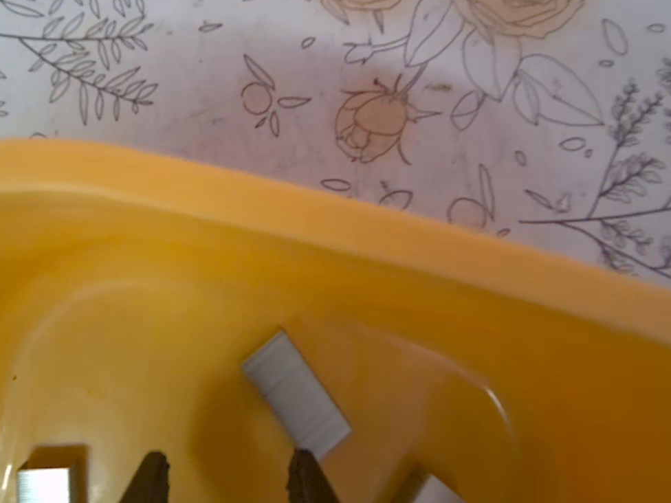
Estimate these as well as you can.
the spot at pixel (416, 349) camera range (inches) ... 4.7
distance from the spot at pixel (448, 218) to the yellow tray at pixel (220, 181) (inches) ... 3.5
depth gap the spot at pixel (609, 80) vs the yellow tray at pixel (220, 181) (inches) ... 3.5
